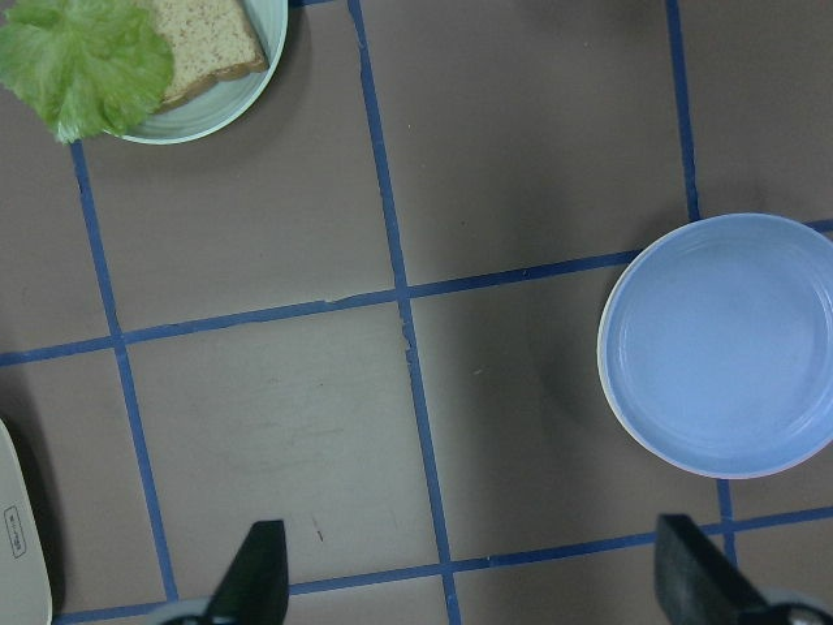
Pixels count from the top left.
side-to-side offset of the blue plate at (x=716, y=331) from fingertips Answer: The lateral shift required before the jaws line up with the blue plate at (x=716, y=331) is 22.5 cm to the right.
Sideways adjustment for the white plate at (x=227, y=100)? Answer: The off-center distance of the white plate at (x=227, y=100) from the gripper centerline is 16.7 cm to the left.
how far do I still have to push forward to be even with the blue plate at (x=716, y=331) Answer: Along the tool axis, the blue plate at (x=716, y=331) sits beyond the tool tip by 33.2 cm.
What's the distance to the white plate at (x=227, y=100) from the camera position? Answer: The z-distance from the camera to the white plate at (x=227, y=100) is 47.7 cm.
How much should the hand move up or down, in its own frame, to line up with the blue plate at (x=716, y=331)? Answer: The vertical component of the blue plate at (x=716, y=331)'s offset from the gripper axis, in the wrist image, is 0.7 cm up.
